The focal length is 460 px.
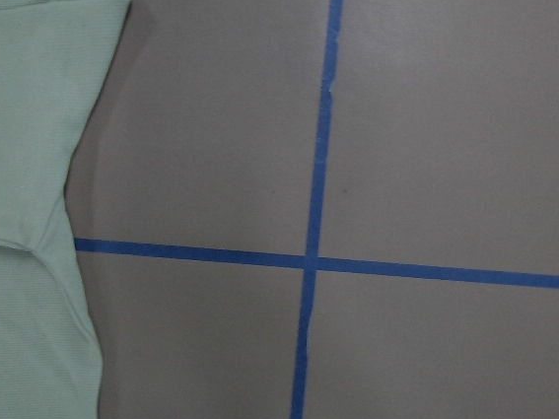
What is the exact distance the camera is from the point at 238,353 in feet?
1.156

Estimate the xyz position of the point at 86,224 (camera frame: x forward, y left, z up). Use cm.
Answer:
(35.7, 14.9, -1.1)

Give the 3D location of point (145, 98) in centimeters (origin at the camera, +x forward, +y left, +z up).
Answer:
(35.4, 10.4, 8.6)

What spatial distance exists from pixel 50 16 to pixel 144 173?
0.466 ft

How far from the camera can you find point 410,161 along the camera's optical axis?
0.347 m

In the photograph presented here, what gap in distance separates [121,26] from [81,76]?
5.0 cm

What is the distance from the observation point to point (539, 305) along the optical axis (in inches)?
13.57

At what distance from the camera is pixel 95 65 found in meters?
0.353

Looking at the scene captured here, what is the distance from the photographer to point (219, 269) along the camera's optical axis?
1.156 ft

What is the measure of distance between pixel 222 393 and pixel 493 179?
26.4cm

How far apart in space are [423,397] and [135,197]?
269 millimetres

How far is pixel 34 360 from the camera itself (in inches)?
13.95

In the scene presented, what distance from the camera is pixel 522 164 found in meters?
0.344

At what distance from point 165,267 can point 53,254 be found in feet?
0.266

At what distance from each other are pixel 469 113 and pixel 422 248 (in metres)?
0.110

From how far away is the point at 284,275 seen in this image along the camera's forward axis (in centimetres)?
35.1

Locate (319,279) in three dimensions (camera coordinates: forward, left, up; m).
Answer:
(0.350, -0.031, -0.054)

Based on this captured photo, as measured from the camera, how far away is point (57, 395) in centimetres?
35.4
